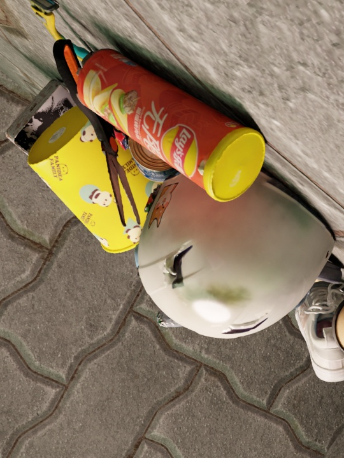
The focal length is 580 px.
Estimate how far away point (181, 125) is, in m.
0.535
